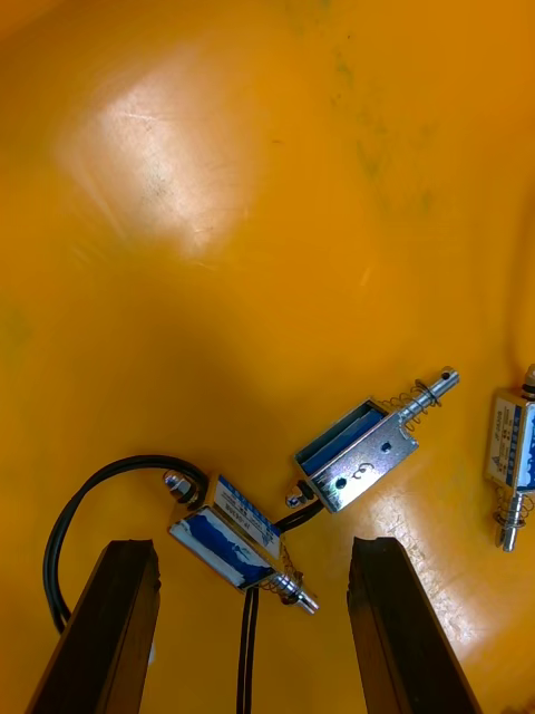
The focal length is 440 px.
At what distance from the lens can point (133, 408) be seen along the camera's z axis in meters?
0.115

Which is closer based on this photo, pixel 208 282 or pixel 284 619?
pixel 208 282

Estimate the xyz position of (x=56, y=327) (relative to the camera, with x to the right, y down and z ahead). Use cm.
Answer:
(-5.0, -0.5, 10.8)

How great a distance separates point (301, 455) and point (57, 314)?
7.5cm

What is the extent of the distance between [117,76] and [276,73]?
38mm

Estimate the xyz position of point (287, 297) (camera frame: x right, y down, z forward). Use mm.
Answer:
(8, -13, 118)

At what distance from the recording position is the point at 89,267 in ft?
0.351

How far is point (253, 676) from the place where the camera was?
13.8 centimetres

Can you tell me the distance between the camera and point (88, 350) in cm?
11.0

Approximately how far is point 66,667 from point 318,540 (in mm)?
81

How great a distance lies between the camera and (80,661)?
70mm

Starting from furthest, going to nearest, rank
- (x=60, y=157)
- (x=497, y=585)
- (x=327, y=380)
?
(x=497, y=585)
(x=327, y=380)
(x=60, y=157)

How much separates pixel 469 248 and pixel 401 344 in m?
0.034

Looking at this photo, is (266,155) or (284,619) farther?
(284,619)

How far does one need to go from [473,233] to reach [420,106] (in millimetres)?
38

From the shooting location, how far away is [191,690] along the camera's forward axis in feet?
0.441

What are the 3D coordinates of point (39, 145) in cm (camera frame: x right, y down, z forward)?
(-5.0, -4.6, 10.0)

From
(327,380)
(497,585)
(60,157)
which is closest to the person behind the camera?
(60,157)

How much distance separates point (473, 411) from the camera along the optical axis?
0.135 metres

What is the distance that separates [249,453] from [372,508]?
0.044m

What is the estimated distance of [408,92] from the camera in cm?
11.4

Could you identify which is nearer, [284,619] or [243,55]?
[243,55]

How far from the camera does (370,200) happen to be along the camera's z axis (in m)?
0.117
